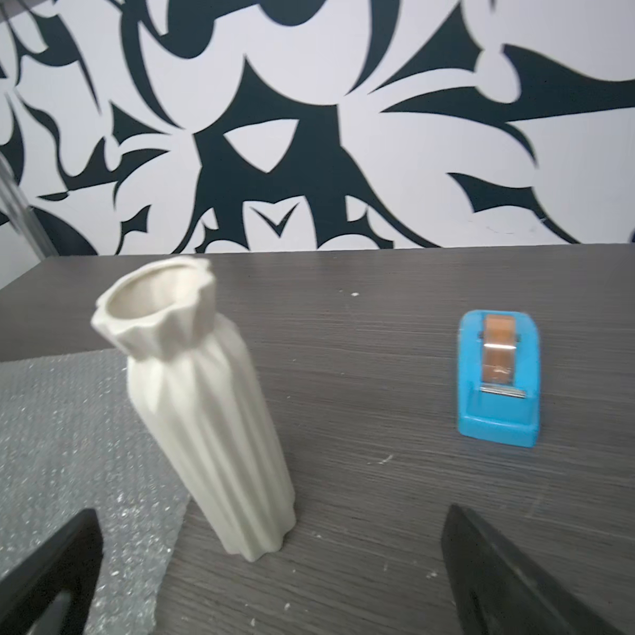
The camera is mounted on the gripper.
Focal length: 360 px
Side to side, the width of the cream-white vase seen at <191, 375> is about 5.4 cm.
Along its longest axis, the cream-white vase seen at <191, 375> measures 18.3 cm.
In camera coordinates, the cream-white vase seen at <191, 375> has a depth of 15.4 cm.
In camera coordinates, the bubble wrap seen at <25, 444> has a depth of 36.9 cm.
